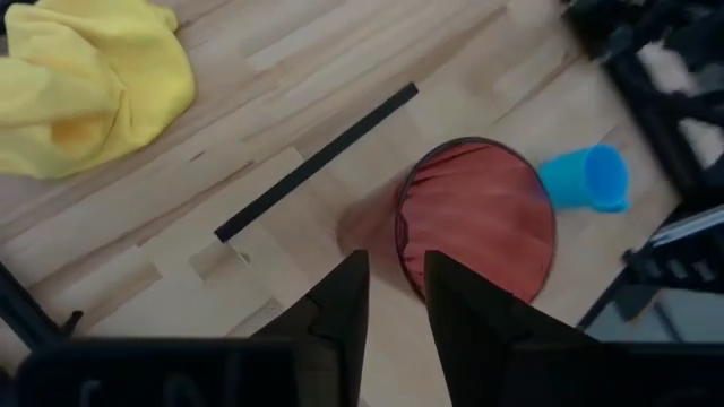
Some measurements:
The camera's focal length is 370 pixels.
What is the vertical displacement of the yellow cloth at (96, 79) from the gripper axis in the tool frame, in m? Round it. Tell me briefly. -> Just 0.05m up.
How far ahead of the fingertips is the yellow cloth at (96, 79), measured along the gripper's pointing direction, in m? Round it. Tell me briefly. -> Roughly 0.28m ahead of the tips.
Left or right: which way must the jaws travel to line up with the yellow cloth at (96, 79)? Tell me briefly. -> Left, I think.
